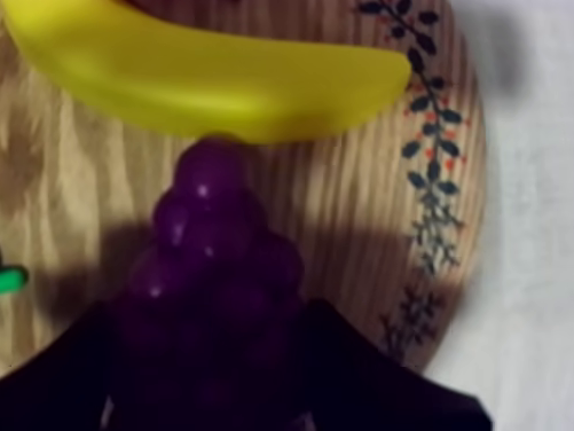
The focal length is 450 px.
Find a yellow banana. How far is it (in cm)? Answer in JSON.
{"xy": [193, 83], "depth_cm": 10.8}
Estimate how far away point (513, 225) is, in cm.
14.5
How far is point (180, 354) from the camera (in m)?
0.105
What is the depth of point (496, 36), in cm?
13.3
